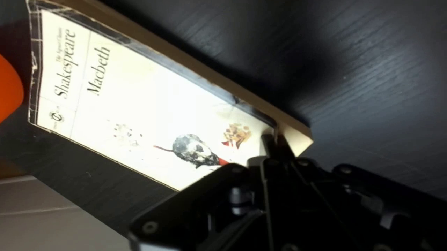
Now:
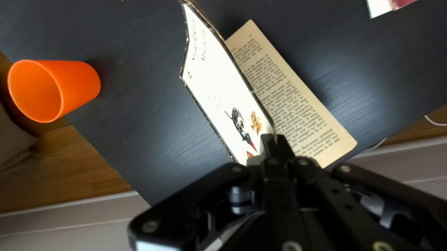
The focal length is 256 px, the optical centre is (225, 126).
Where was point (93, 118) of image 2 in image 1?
[22, 138]
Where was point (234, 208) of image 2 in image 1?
moved
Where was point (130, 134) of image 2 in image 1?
[96, 165]
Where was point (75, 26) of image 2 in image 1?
out of view
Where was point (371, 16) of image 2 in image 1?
out of view
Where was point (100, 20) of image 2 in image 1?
out of view
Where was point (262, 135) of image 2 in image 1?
moved
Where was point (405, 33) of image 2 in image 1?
out of view
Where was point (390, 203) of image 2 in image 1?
on the gripper
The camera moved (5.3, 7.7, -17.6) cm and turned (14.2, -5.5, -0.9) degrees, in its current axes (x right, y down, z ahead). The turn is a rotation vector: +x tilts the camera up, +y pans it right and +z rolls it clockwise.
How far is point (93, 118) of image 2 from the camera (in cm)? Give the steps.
Match in image 1: (22, 138)
Lens distortion: small
With the camera's turn undone = (22, 138) rotated by (-14.2, 5.5, 0.9) degrees = (52, 198)
Shift in y = 198 − 118 = 80 px
Pixels from centre = 198 − 126 = 72 px
Depth = (focal length × move down − pixels from centre × move ahead) / shift = (256 × 7.7 − 72 × (-17.6)) / 80 = (1971.2 − (-1267.2)) / 80 = 3238.4 / 80 = 40.5 cm
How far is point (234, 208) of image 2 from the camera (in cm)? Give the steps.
Match in image 1: it moved, so can't triangulate
Estimated depth ≈ 12.3 cm
